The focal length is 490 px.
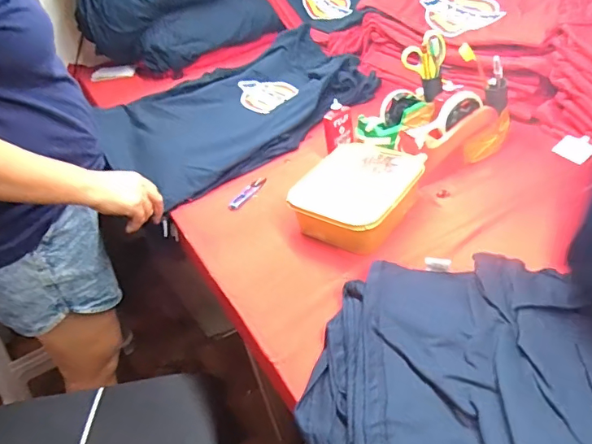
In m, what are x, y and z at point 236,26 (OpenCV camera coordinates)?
(-0.195, -0.638, 1.590)

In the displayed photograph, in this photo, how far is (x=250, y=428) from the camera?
1432 millimetres

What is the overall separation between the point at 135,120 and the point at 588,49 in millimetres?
977

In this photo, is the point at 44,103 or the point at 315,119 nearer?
the point at 44,103

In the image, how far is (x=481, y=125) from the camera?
0.85 m

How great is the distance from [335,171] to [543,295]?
36.0 centimetres

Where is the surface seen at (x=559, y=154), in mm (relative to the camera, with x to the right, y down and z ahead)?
(459, -119, 852)

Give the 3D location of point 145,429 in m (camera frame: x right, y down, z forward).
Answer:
(-0.237, 0.326, 0.766)

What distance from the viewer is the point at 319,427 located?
21.20 inches

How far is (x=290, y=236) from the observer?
0.81 meters

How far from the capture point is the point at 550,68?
852mm

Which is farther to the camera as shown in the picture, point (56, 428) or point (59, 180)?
point (56, 428)

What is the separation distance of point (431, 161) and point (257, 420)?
98.1 cm

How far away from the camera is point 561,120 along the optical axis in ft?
2.88

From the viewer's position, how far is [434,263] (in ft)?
2.19

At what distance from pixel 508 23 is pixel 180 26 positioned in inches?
39.94

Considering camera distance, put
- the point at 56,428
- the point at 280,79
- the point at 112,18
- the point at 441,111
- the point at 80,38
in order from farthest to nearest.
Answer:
the point at 80,38 > the point at 112,18 > the point at 280,79 > the point at 441,111 > the point at 56,428

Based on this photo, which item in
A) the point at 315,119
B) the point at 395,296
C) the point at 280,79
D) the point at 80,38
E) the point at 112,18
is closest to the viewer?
the point at 395,296

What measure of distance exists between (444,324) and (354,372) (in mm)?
122

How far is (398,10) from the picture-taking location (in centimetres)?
117.5

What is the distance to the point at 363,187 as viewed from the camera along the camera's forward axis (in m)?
0.78

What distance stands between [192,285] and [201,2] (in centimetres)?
99.0

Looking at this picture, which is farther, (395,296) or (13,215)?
(13,215)
